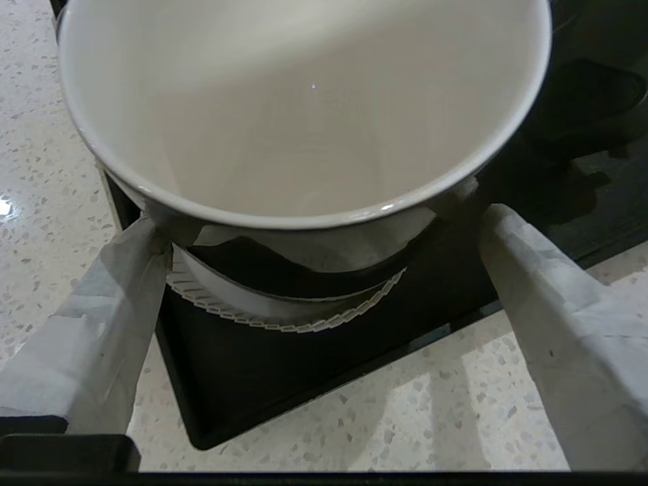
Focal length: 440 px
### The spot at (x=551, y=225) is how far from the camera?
That's 18.9 cm.

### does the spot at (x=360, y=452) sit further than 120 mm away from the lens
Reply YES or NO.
YES

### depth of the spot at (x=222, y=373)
I'd say 16.8 cm.

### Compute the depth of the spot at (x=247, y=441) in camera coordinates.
Depth: 16.3 cm.

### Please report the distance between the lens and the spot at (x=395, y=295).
Around 17.8 cm.

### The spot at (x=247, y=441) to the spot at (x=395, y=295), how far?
Close to 8.0 cm.

